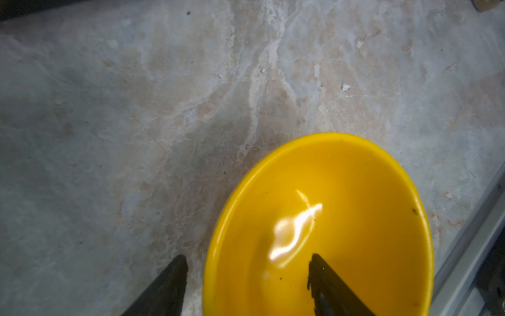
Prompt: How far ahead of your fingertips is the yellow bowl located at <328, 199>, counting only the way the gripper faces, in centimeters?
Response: 2.9 centimeters.

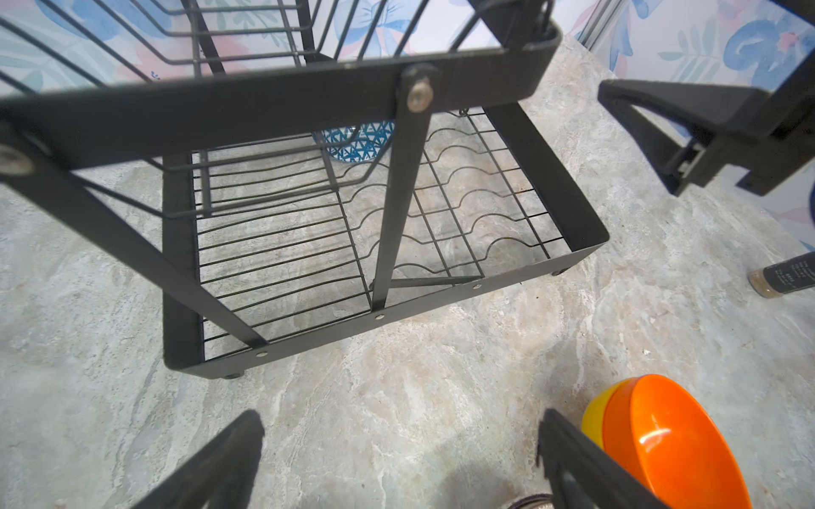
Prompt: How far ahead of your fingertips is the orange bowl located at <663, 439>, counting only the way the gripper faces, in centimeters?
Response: 9.4 centimeters.

